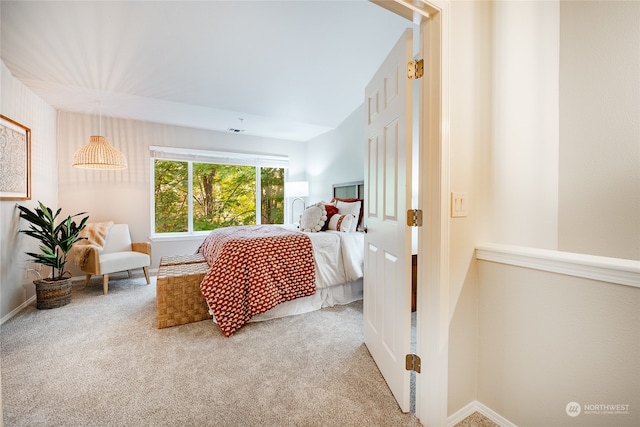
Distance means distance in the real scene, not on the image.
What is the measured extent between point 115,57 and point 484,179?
3.07 meters

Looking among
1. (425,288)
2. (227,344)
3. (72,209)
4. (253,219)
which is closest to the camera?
(425,288)

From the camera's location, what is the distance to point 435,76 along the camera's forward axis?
123 cm

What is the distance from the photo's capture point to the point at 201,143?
4562mm

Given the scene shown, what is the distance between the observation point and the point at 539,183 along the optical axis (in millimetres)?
1575

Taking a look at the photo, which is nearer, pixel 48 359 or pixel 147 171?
pixel 48 359

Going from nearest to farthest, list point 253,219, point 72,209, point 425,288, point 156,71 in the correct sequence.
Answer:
1. point 425,288
2. point 156,71
3. point 72,209
4. point 253,219

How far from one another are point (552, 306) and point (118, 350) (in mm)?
2713

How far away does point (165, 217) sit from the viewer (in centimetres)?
442

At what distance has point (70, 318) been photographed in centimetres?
250

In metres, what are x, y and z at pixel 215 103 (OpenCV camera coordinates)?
(-1.35, -1.42, 3.38)

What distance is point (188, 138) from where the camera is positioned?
4.47m

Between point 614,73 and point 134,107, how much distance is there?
4.61m

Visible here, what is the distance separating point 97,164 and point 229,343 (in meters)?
2.70

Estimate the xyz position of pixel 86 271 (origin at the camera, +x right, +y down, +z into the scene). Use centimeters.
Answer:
(-286, 71, 321)

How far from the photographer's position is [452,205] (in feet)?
4.12

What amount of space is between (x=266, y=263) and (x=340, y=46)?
2013 mm

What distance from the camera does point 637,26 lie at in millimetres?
1320

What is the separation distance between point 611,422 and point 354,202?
2672 millimetres

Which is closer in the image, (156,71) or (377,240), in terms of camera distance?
(377,240)

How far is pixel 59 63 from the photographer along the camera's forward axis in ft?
7.85

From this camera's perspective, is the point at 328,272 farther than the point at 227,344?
Yes

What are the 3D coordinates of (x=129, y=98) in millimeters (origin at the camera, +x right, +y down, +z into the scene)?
(-2324, -1403, 3193)
